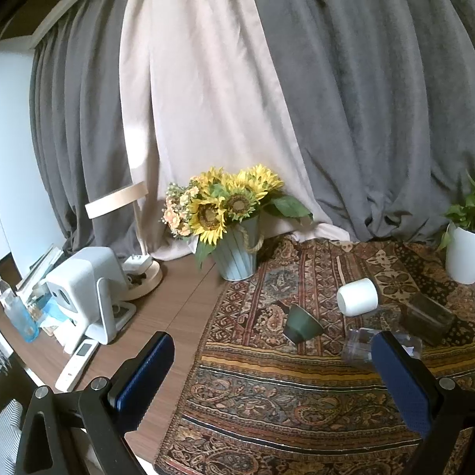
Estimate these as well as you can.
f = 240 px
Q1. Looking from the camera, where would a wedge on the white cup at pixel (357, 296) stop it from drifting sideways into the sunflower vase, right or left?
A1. left

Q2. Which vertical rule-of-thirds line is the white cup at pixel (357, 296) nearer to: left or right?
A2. right

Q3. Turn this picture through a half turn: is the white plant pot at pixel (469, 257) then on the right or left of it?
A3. left

